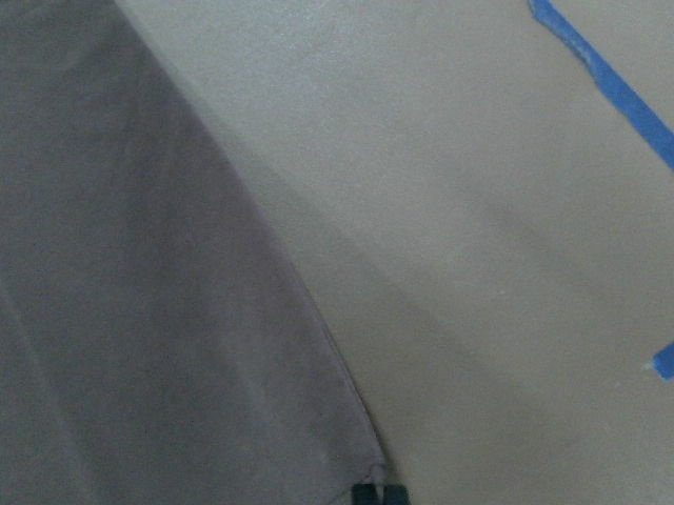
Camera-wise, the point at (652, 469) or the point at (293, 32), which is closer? Of the point at (652, 469) and the point at (293, 32), nearest the camera position is the point at (652, 469).
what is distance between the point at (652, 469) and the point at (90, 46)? The Euclidean distance from the point at (652, 469) to the point at (90, 46) measures 31.3 centimetres.
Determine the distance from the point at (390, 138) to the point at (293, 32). Taking depth into account, the point at (390, 138) and the point at (293, 32) are 7.2 centimetres apart.
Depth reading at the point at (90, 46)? The picture puts the point at (90, 46) at a depth of 24.8 centimetres.
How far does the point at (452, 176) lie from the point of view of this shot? Judging by eye, the point at (452, 176) is 20.8 centimetres from the camera.
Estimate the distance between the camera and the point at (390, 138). Looking through the camera, the point at (390, 138) is about 21.5 centimetres away.
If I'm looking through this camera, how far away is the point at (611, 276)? Measured from the camera, the point at (611, 276) is 19.2 centimetres away.
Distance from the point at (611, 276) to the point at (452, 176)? The real-world distance between the point at (452, 176) and the point at (611, 276) is approximately 7.4 centimetres.
